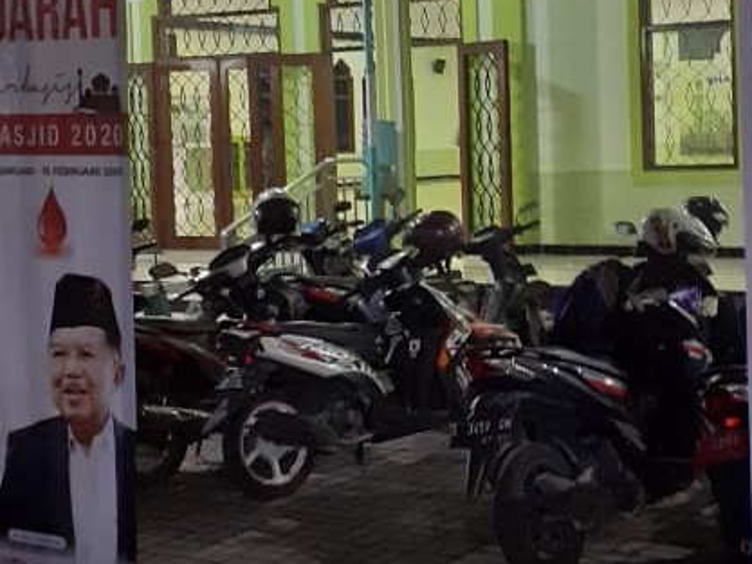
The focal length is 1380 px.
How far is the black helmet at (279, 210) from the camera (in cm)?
758.6
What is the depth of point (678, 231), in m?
5.605
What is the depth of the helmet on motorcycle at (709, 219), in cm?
751.6
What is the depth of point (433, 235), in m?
6.832
